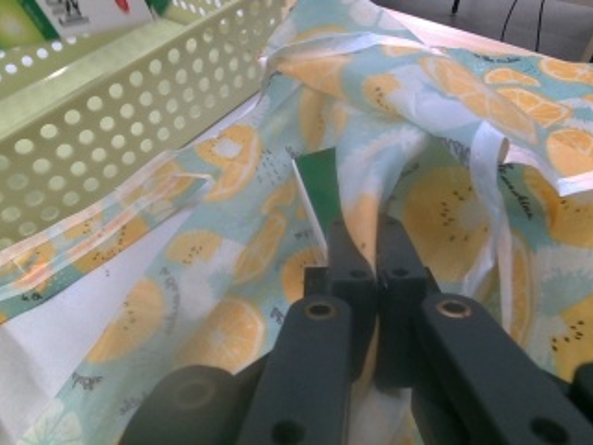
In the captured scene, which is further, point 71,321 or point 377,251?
point 71,321

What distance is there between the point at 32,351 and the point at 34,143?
0.374 feet

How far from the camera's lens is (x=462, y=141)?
0.342ft

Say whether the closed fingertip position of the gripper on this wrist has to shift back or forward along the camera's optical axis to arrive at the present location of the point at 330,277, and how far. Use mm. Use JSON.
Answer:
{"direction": "back", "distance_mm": 30}

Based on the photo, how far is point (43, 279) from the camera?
0.26 m

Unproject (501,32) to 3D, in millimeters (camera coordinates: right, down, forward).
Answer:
(793, -735, 1493)

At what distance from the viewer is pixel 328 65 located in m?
0.16

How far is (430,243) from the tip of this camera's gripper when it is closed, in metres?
0.04

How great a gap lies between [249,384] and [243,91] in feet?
1.00

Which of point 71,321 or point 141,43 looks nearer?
point 71,321

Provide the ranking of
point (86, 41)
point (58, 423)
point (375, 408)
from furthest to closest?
1. point (86, 41)
2. point (58, 423)
3. point (375, 408)

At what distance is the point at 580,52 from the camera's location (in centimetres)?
134.6

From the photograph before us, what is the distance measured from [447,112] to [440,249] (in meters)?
0.05

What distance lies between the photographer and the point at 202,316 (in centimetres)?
21.3

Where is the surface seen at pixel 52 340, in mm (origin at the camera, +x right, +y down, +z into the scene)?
(-134, 65, 232)

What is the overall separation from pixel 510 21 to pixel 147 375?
5.985ft

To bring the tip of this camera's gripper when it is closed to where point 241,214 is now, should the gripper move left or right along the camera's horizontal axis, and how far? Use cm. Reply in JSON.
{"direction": "left", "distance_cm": 4.5}

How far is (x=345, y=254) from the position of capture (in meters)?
0.09

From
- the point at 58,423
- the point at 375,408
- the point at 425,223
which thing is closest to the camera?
the point at 375,408

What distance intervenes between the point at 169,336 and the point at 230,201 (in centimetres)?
7.5

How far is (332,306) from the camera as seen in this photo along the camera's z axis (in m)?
0.07

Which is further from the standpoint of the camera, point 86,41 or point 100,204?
point 86,41

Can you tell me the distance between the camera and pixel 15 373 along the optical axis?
223 millimetres

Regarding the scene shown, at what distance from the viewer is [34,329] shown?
238mm

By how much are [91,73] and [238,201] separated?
0.28 metres

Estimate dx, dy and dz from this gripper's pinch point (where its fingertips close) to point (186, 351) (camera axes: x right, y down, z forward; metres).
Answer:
(-0.073, 0.059, 0.098)

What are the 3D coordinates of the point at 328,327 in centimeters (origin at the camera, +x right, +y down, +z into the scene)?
(0.5, 1.7, 6.5)
